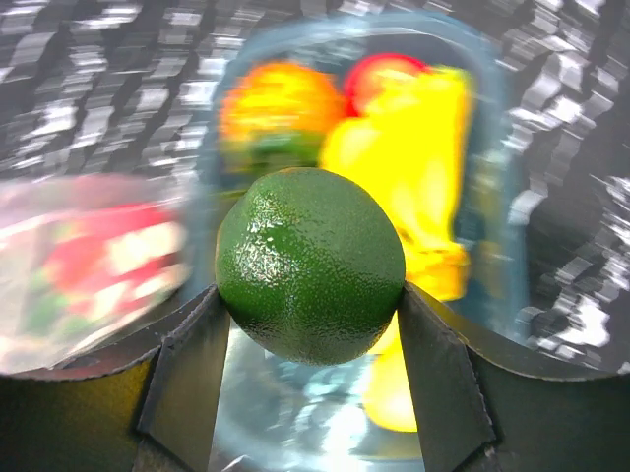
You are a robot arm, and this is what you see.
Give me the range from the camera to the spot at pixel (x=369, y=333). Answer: Approximately 13.1 cm.
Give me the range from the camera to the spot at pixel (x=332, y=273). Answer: Approximately 11.7 cm.
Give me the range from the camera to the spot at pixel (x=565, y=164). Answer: Approximately 34.6 cm.
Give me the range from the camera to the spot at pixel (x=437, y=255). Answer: Approximately 32.0 cm.
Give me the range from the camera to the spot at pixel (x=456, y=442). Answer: Approximately 8.6 cm.
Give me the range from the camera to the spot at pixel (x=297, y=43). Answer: Approximately 41.4 cm.
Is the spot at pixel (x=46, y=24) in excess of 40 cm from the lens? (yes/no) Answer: Yes.
